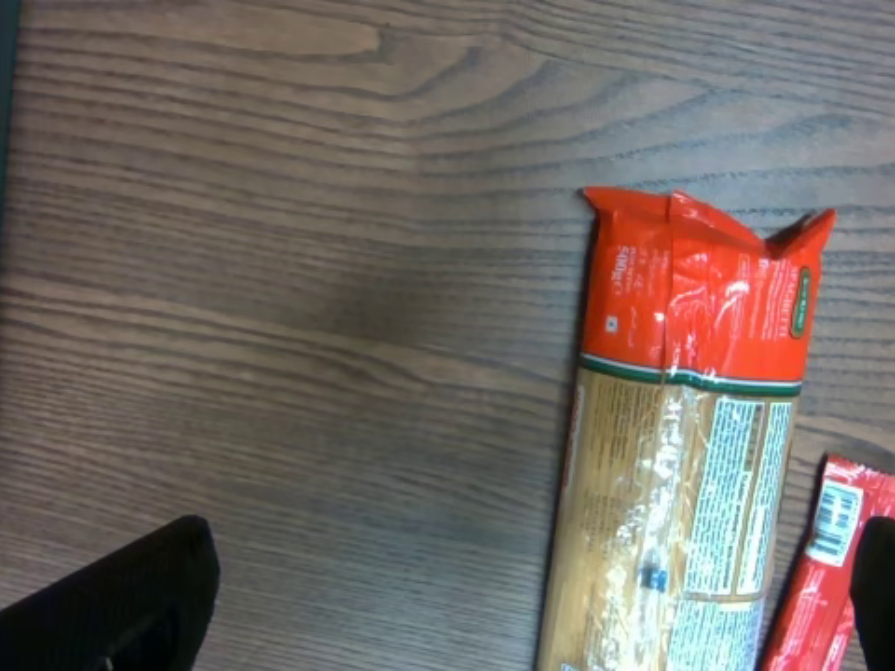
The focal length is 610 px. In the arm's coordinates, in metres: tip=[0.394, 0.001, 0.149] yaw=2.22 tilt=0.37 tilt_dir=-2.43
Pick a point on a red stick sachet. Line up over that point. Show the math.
Red stick sachet: pixel (866, 494)
Spot straight below the gripper: (534, 386)
Offset right in the picture ≈ 0.136 m
Offset up in the picture ≈ -0.041 m
Picture right, in the arm's axes = (cos(yaw), sin(yaw)) = (cos(2.22), sin(2.22)) = (-0.605, 0.797)
Picture up, in the arm's axes = (-sin(yaw), cos(yaw)) = (-0.797, -0.605)
Move = offset right × picture right + offset up × picture up = 0.136 × (-0.605, 0.797) + (-0.041) × (-0.797, -0.605) = (-0.050, 0.133) m
New position = tip + move = (0.394, 0.001) + (-0.050, 0.133) = (0.344, 0.134) m
Distance to move = √((-0.050)² + 0.133²) = 0.142 m
Already lined up (within 0.02 m)? 0.142 ≥ 0.02, so no
